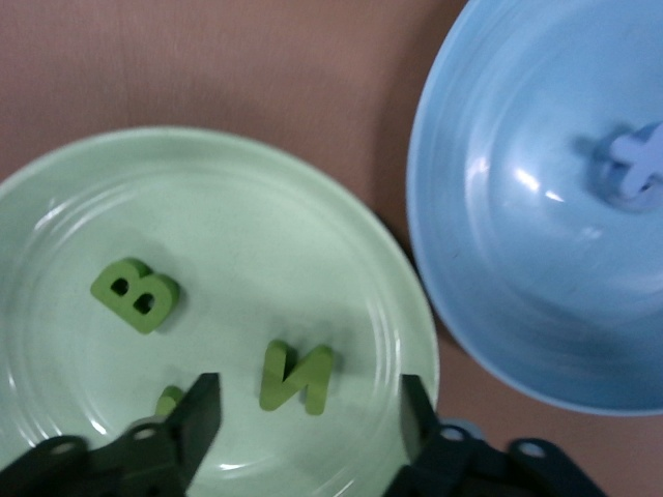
Operator: Need the farther of the surface at column 431, row 225 and the surface at column 177, row 418 from the camera.
Robot: surface at column 431, row 225
Operator: Could you estimate how far the surface at column 563, row 321 is from the camera? Report lengths in m. Just the number.
Robot: 0.179
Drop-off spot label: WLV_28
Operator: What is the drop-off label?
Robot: The drop-off label is WLV_28.
Operator: Which one is less deep in the scene, the surface at column 340, row 223 or the surface at column 645, row 304?
Robot: surface at column 340, row 223
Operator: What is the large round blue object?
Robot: It is a shiny blue dish, like a plate or shallow bowl.
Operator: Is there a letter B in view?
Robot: Yes, there is one.
Operator: Range to the green plate near column 342, row 250? Report lengths in m. Just the number.
Robot: 0.166
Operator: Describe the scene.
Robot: A pale green plate holding small green letter shapes sits on a brownish surface, next to a blue dish with a bluish-purple piece in it. The black fingers of a gripper reach in from the bottom edge.
